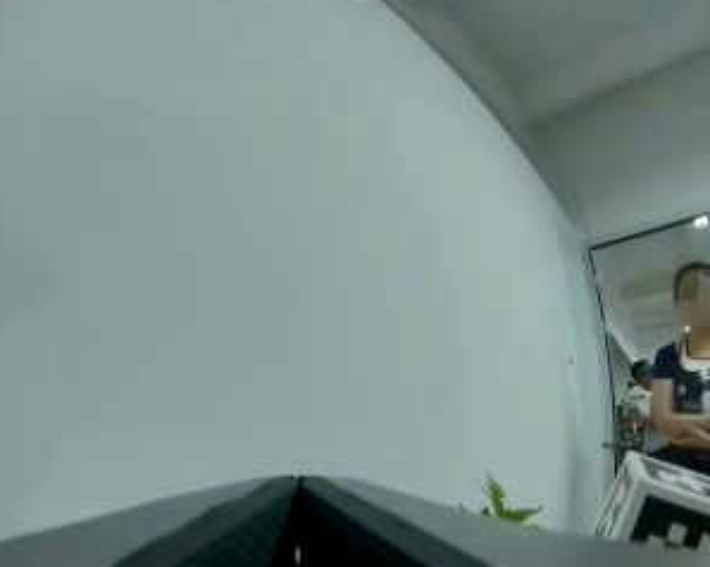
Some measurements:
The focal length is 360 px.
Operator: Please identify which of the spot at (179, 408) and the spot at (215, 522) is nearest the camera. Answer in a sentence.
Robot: The spot at (215, 522) is the nearer one.
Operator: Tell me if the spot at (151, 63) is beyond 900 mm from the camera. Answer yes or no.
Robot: No
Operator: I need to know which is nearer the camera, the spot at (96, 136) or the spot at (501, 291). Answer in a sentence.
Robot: The spot at (96, 136) is closer to the camera.
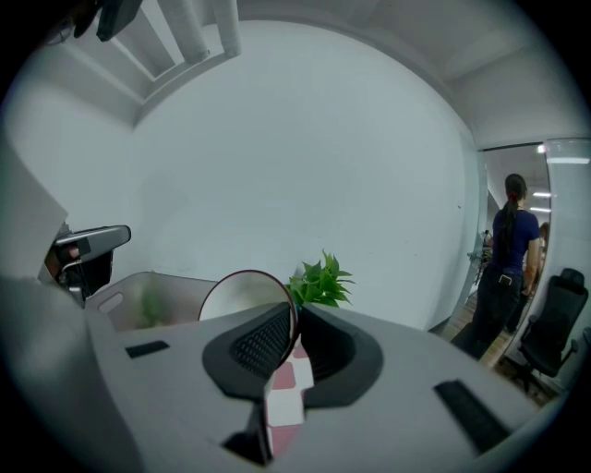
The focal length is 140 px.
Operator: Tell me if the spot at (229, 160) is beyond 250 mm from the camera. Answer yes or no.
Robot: Yes
